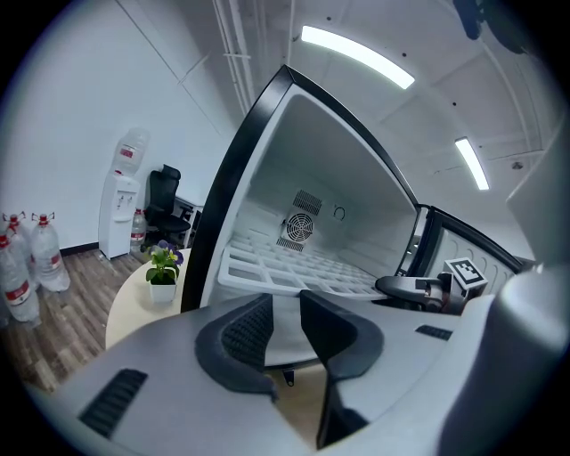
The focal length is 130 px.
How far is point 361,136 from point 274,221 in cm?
26.5

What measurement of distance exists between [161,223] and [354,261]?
214.1 cm

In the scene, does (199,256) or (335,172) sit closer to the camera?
(199,256)

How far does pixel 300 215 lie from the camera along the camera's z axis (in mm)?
373

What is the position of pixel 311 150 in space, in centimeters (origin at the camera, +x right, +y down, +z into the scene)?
(4.7, -14.1, 22.6)

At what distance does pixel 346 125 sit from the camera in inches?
5.47

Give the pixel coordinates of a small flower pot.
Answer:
(161,276)

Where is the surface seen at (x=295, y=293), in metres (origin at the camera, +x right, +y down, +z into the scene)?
(0.009, 0.059, 0.112)

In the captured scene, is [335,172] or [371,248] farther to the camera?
[371,248]

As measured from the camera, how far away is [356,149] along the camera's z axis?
0.554ft

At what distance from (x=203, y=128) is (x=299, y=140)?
282.8cm

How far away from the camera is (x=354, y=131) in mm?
145

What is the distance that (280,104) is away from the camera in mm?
109

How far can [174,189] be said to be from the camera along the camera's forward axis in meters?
1.644

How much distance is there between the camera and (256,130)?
108 millimetres

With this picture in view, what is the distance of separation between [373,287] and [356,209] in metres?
0.304

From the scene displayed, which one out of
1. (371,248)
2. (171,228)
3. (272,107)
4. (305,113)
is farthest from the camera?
(171,228)

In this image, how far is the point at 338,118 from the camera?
0.134m
